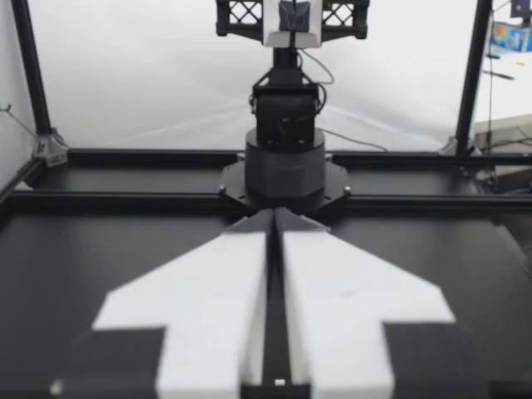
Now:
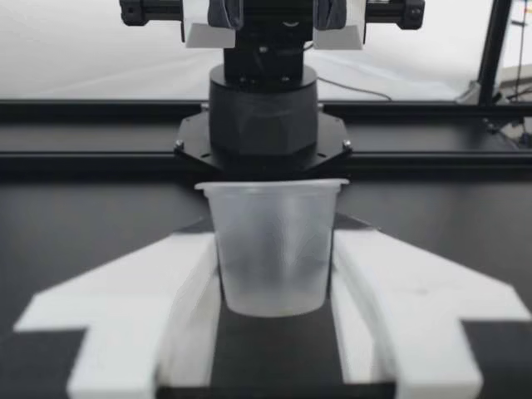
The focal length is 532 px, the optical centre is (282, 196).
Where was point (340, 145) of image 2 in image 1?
[342, 190]
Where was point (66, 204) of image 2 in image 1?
[143, 232]
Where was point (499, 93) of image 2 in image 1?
[472, 147]
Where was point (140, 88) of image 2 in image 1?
[189, 138]
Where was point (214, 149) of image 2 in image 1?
[248, 192]
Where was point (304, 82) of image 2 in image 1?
[315, 144]
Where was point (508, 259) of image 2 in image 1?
[455, 276]
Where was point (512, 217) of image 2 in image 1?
[465, 246]
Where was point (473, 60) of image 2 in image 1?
[454, 118]
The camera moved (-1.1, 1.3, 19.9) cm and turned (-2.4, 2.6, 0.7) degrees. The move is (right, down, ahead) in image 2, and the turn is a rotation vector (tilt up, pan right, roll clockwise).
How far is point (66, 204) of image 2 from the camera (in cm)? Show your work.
Same point in image 1: (143, 232)
Lens distortion: small
With the camera's turn undone = (143, 232) rotated by (2.4, -2.6, -0.7) degrees = (118, 212)
Parallax in x = 118 - 66 = 52 px
Pixels from centre = 118 - 282 = -164 px
Depth = (focal length * move right - pixels from centre * move ahead) / parallax = (532 * (-1.1) - (-164) * 19.9) / 52 = (-585.2 - (-3263.6)) / 52 = 2678.4 / 52 = 51.5 cm
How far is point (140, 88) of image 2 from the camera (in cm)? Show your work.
Same point in image 1: (189, 138)
Lens distortion: small
With the camera's turn undone = (189, 138) rotated by (2.4, -2.6, -0.7) degrees = (162, 116)
Parallax in y = 116 - 88 = 28 px
Pixels from centre = 116 - 196 = -80 px
Depth = (focal length * move down - pixels from centre * move ahead) / parallax = (532 * 1.3 - (-80) * 19.9) / 28 = (691.6 - (-1592)) / 28 = 2283.6 / 28 = 81.6 cm
